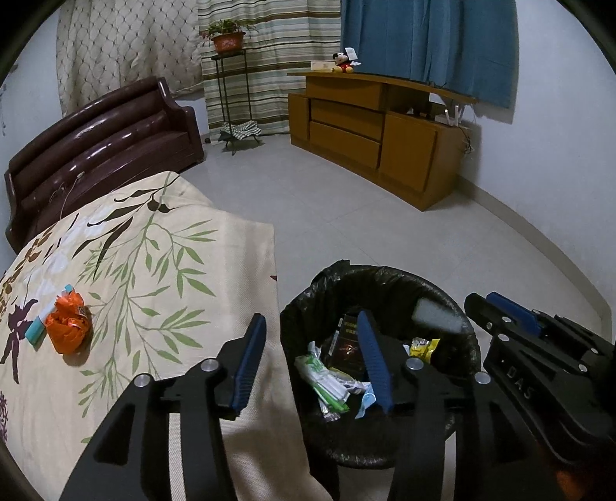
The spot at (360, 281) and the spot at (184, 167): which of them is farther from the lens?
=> spot at (184, 167)
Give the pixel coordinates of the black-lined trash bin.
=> (386, 279)
